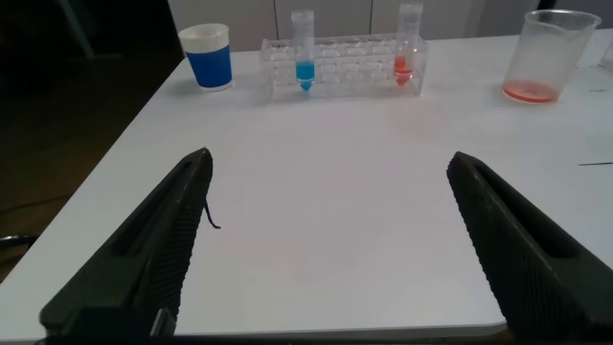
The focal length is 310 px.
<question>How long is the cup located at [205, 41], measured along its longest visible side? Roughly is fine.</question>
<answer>Approx. 4 inches.</answer>
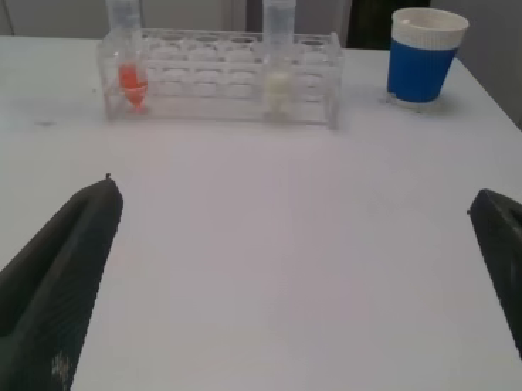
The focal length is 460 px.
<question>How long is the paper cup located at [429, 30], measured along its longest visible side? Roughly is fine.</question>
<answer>Approx. 4 inches.</answer>
